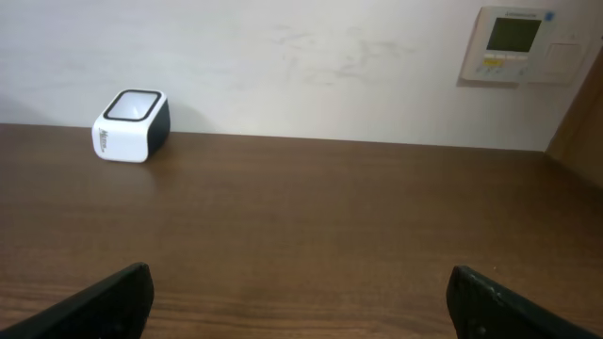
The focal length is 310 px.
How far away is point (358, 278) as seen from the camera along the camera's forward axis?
0.319m

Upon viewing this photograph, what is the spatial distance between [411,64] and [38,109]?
2.388ft

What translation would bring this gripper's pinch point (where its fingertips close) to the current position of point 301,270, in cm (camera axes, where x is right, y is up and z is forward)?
(0.4, -7.3, 22.8)

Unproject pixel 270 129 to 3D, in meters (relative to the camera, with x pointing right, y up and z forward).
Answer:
(-0.057, 0.080, 0.626)

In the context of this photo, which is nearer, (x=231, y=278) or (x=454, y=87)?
(x=231, y=278)

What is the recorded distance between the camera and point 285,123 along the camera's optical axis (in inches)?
24.43

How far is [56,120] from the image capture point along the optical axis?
1.993ft

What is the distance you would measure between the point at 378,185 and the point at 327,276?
21.3 centimetres

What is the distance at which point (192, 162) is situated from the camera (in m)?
0.512

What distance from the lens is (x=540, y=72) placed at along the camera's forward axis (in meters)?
0.569

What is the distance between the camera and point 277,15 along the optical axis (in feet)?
1.726

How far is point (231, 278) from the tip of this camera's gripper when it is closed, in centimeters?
23.6

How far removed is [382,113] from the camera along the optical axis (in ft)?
2.010

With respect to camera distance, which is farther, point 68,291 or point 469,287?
point 68,291

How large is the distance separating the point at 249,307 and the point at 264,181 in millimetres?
224

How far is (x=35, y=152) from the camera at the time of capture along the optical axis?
508mm

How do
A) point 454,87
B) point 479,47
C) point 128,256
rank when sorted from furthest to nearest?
point 454,87 > point 479,47 > point 128,256

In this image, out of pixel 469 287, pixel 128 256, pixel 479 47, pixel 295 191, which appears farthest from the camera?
pixel 479 47

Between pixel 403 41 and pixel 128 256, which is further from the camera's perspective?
pixel 403 41

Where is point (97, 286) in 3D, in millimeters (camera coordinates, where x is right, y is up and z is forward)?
(-49, -29, 74)

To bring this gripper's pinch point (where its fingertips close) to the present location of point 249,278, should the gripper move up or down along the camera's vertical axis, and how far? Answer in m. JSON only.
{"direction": "down", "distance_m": 0.076}

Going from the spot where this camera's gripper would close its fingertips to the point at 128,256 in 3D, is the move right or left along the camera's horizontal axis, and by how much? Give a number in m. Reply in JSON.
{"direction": "left", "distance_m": 0.181}

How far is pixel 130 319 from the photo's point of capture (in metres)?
0.084

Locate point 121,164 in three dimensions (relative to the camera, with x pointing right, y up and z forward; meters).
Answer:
(-0.286, 0.007, 0.490)

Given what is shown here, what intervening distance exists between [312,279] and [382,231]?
0.124 metres

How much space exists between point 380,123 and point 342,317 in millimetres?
433

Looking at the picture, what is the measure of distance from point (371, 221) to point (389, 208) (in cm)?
4.6
